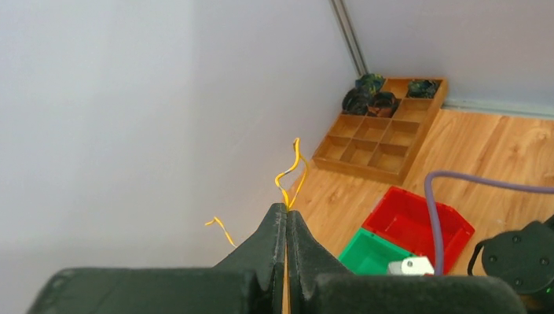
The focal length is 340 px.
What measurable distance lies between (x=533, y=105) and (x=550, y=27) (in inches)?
8.34

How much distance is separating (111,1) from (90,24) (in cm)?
5.4

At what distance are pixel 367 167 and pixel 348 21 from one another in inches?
17.34

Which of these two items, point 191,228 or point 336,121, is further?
point 336,121

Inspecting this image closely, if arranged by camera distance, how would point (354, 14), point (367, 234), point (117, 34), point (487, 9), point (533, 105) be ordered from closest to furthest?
point (117, 34) → point (367, 234) → point (487, 9) → point (533, 105) → point (354, 14)

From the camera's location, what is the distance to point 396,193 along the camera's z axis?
2.405 feet

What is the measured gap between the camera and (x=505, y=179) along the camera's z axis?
70.9 cm

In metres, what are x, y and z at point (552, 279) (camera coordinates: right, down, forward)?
(0.224, 0.100, 0.262)

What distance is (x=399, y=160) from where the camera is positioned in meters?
0.87

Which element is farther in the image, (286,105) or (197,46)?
(286,105)

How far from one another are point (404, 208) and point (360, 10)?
0.56 metres

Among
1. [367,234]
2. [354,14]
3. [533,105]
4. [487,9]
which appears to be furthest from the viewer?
[354,14]

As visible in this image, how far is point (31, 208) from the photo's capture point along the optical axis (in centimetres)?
57.2

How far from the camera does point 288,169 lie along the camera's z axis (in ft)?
3.19

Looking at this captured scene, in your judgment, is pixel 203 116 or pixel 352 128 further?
pixel 352 128

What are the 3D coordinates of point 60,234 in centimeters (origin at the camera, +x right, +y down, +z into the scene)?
(-38.8, 13.8, 60.8)

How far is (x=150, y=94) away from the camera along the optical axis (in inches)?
26.48

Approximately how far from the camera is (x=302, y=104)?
965mm

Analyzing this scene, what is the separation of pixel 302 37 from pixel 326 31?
0.318 feet

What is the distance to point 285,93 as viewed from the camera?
0.91 m

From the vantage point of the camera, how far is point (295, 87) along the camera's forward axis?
3.055 ft

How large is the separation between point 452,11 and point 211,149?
2.138 ft

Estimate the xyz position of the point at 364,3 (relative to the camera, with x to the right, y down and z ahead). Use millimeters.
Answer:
(236, -414, 924)
